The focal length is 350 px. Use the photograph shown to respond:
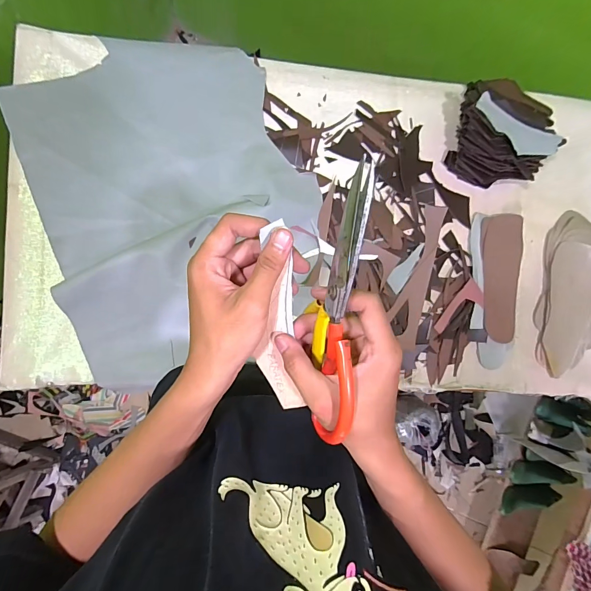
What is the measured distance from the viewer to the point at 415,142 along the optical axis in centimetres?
70.9

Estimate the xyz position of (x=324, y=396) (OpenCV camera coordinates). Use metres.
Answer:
(0.021, 0.078, 0.264)

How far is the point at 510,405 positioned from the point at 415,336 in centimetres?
105.6

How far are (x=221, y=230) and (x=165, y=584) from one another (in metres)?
0.227

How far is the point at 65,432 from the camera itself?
115.2cm

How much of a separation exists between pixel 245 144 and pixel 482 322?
1.834 ft

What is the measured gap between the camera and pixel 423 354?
68.3 cm

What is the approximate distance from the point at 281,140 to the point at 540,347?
2.109 ft

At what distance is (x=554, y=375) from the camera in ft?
2.355

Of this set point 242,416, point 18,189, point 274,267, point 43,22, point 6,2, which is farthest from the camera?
point 43,22

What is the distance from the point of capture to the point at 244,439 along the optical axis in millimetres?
327

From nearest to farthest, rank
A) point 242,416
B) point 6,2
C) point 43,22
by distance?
point 242,416, point 6,2, point 43,22

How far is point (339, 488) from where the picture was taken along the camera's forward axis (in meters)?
0.284

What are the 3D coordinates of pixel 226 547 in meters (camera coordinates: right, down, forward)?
(-0.043, 0.158, 0.207)

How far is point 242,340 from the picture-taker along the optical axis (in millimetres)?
259

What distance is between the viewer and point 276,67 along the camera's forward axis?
2.186ft

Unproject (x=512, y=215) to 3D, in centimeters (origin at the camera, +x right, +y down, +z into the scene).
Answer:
(41.7, -15.1, 71.8)

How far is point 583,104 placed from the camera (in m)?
0.772

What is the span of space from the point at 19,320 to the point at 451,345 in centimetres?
77.1

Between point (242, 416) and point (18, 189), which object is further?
point (18, 189)

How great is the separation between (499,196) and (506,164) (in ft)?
0.272

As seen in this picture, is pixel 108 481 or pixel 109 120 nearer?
pixel 108 481

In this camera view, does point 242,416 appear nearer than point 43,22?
Yes
